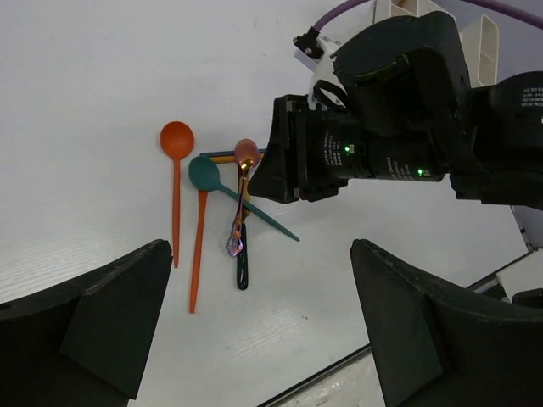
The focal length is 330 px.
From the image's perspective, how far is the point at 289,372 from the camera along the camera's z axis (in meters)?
0.408

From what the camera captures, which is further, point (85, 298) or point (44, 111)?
point (44, 111)

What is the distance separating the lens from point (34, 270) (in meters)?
0.324

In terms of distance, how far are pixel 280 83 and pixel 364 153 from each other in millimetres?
289

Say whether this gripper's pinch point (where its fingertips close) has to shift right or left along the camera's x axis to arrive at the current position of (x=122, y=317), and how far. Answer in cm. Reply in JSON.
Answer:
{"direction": "left", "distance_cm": 4.2}

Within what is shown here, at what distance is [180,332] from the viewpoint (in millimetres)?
367

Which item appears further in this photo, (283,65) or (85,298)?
(283,65)

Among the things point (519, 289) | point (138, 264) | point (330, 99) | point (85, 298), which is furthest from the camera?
point (519, 289)

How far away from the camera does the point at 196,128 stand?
43.2cm

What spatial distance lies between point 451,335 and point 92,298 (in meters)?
0.087

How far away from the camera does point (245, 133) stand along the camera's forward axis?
1.510 ft

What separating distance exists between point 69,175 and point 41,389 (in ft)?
1.122

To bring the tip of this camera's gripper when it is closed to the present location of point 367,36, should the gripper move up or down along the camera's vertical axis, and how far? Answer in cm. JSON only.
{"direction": "up", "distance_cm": 12.7}

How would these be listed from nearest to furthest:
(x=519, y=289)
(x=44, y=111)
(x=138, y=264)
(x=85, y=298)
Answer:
1. (x=85, y=298)
2. (x=138, y=264)
3. (x=44, y=111)
4. (x=519, y=289)

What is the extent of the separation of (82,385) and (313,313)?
383 mm

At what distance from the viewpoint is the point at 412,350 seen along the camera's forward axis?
0.087 meters

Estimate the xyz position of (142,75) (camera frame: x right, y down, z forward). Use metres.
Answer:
(-0.166, -0.168, 0.418)

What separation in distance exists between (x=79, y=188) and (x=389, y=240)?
1.424 ft

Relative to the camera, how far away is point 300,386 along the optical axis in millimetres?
409

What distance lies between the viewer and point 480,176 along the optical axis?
20.6cm

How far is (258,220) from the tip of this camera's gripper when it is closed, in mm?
289

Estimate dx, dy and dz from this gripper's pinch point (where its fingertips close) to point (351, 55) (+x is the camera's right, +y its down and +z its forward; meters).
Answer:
(0.056, -0.115, 0.063)

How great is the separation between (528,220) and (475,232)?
19.3cm

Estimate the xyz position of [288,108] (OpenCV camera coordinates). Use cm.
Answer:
(1.3, -8.9, 29.5)

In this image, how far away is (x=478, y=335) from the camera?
5.9cm

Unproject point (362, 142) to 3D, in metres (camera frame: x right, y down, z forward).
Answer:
(0.071, -0.053, 0.265)

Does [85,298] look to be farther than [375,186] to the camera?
No
